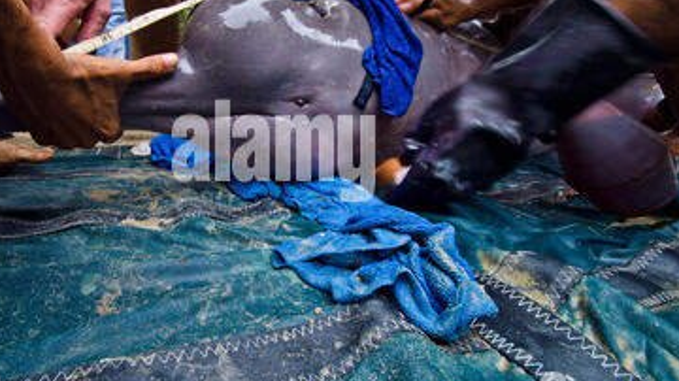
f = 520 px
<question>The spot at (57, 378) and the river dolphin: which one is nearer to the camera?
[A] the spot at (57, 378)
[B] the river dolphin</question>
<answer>A</answer>
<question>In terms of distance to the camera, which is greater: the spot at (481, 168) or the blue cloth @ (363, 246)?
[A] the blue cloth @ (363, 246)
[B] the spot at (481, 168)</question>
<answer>A</answer>
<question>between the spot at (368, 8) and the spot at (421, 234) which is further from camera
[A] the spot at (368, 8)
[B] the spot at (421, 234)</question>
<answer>A</answer>
